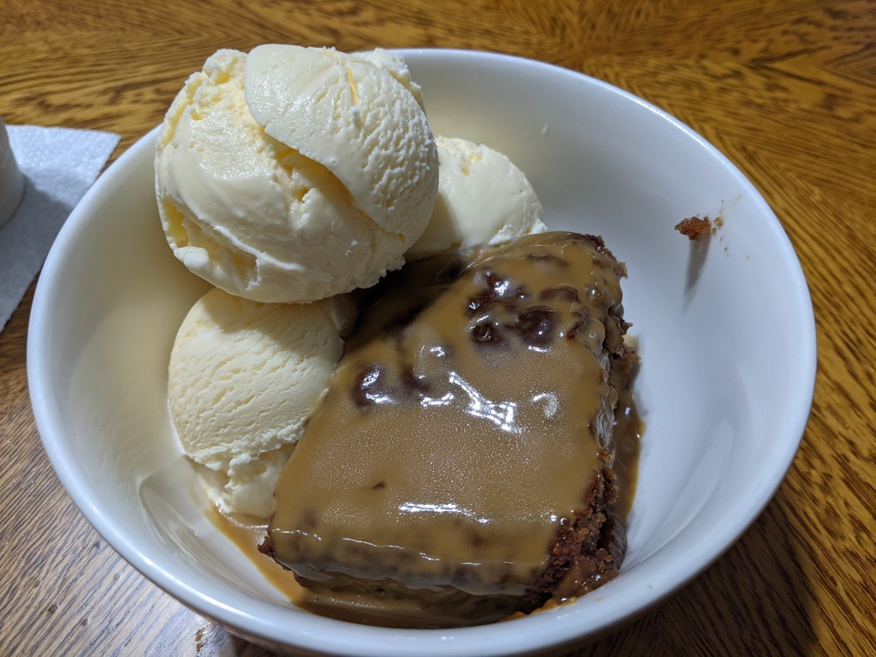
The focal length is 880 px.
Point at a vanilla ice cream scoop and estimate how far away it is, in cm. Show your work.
Position in the image: (295, 172)
Edge pixels: (157, 201), (434, 142)
Size in the image = √((434 - 157)² + (201 - 142)²) = 283 px
Actual size ≈ 5.5 cm
Depth = focal length · actual size / size in the image = 880 · 5.5 / 283 = 17.1 cm
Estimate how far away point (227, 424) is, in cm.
18.1
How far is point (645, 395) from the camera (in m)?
0.205
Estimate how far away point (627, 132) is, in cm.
20.7
